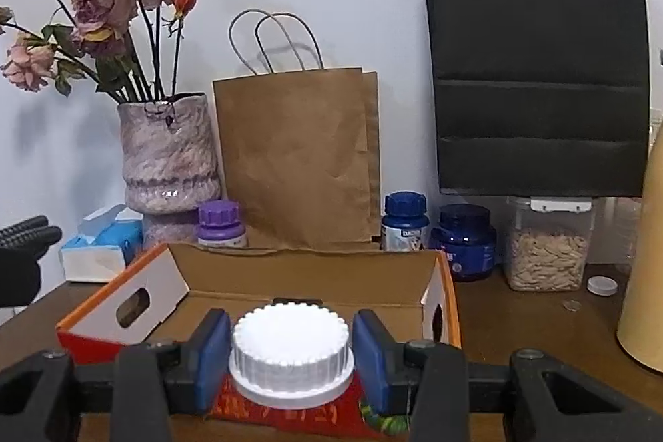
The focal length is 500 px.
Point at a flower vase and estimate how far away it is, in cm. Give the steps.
Pixel: (169, 142)
Edges: (161, 101), (175, 213)
Span in the image = √((175 - 161)² + (213 - 101)²) = 113 px
True span ≈ 14.4 cm
Distance from the camera = focal length · true span / span in the image = 500 · 14.4 / 113 = 63.7 cm
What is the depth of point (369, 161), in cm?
62.3
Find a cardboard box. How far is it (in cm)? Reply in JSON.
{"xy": [162, 296], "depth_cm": 54.7}
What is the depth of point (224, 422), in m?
0.370
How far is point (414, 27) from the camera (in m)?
0.607
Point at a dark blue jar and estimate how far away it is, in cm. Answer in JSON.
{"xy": [465, 236], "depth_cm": 59.2}
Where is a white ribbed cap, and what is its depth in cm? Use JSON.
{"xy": [291, 356], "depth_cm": 12.7}
